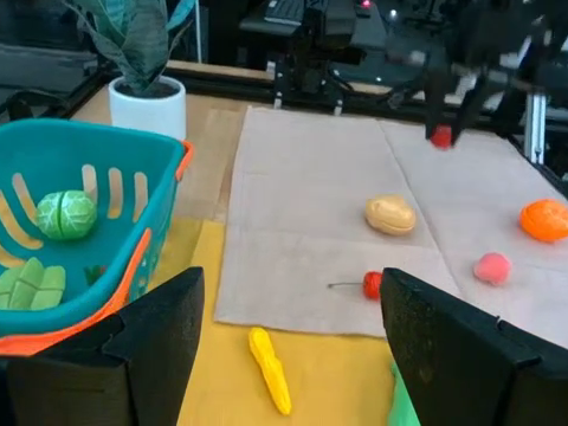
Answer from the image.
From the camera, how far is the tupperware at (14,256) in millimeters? The depth is 313 mm.
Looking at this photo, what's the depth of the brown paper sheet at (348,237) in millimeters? Approximately 414 mm.
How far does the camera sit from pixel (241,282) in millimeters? The camera is 338 mm from pixel (241,282).
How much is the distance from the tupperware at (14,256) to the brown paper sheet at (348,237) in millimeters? Straight line: 318 mm.
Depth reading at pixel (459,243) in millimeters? 437 mm or so.
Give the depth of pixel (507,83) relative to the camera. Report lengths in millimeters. It's 418 mm away.
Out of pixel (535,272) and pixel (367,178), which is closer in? Closer: pixel (535,272)
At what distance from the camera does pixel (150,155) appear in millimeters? It's 352 mm away.
